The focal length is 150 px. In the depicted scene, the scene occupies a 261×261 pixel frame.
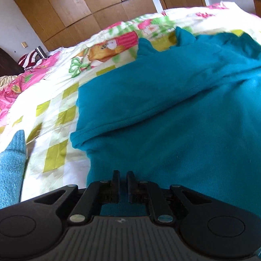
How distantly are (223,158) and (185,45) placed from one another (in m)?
0.276

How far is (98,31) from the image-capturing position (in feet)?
5.643

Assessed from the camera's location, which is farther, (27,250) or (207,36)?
(207,36)

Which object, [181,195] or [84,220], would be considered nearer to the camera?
[84,220]

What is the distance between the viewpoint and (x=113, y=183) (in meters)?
0.107

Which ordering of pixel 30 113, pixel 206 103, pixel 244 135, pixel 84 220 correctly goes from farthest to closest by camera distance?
pixel 30 113
pixel 206 103
pixel 244 135
pixel 84 220

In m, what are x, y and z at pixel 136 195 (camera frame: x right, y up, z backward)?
(0.005, -0.044, -0.096)

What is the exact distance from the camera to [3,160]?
0.667ft

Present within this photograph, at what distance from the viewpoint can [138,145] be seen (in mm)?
178

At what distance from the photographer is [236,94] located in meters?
0.174

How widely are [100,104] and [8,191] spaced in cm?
22.4

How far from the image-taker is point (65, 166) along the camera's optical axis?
8.16 inches

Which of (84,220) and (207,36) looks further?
(207,36)

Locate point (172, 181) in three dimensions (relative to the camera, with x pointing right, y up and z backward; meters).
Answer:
(0.040, -0.048, -0.134)

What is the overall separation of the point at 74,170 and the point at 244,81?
0.990 feet

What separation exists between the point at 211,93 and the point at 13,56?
1.787 metres

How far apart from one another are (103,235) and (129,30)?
0.717m

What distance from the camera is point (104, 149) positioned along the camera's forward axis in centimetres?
18.8

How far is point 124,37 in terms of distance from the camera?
17.66 inches

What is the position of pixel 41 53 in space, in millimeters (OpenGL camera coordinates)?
(-849, 768, -1136)

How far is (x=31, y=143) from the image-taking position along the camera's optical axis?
0.975ft

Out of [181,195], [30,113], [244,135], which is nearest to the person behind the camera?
[181,195]

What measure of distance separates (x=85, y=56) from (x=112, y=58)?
0.137 metres
